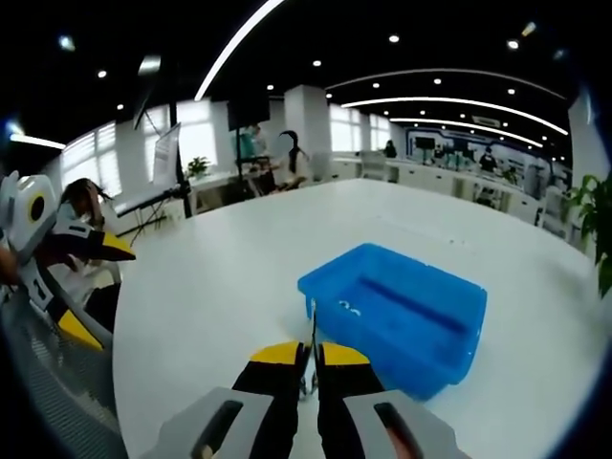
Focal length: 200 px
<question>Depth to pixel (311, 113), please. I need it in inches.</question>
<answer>145.3 inches</answer>
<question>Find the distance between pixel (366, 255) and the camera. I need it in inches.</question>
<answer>9.9 inches</answer>
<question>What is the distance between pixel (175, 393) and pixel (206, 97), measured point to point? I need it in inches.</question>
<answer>201.2 inches</answer>
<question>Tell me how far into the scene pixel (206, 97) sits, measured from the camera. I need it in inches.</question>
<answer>125.6 inches</answer>
